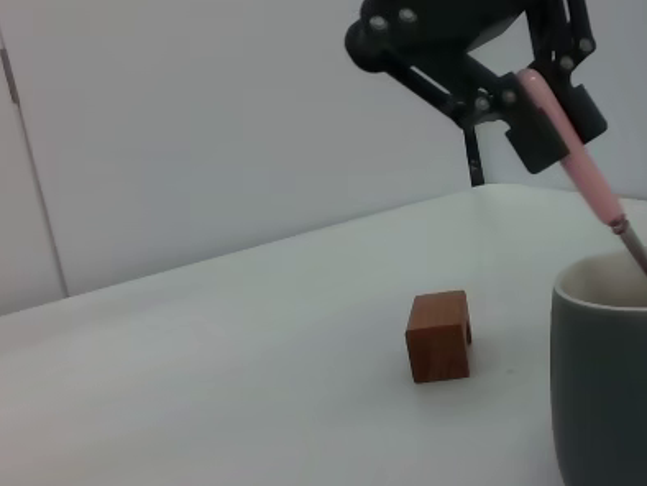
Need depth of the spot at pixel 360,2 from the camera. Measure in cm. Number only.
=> 92.6
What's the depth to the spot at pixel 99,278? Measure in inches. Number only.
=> 34.9
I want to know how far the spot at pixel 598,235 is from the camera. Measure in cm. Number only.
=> 73.4
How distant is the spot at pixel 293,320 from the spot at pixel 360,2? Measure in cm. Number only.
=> 38.4
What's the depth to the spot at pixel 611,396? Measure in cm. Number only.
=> 31.2
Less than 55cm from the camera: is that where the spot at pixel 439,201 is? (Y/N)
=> N
